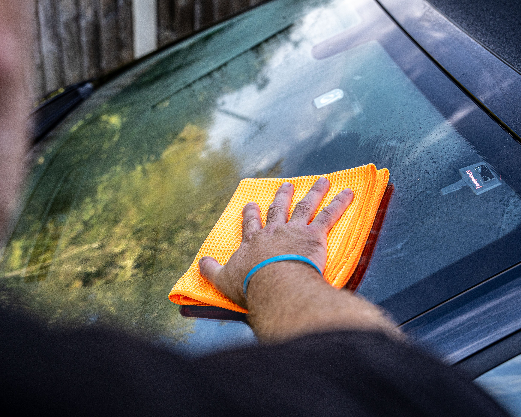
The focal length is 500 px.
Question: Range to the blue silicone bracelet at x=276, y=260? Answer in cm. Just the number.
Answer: 52

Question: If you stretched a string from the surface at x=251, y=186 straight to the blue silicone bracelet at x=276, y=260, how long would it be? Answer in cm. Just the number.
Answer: 16

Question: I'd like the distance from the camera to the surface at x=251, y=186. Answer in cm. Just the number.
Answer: 65

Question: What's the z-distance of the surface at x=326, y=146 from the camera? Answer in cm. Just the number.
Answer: 65

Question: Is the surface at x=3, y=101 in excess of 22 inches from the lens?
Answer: no

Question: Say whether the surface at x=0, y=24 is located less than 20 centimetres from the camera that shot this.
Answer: no

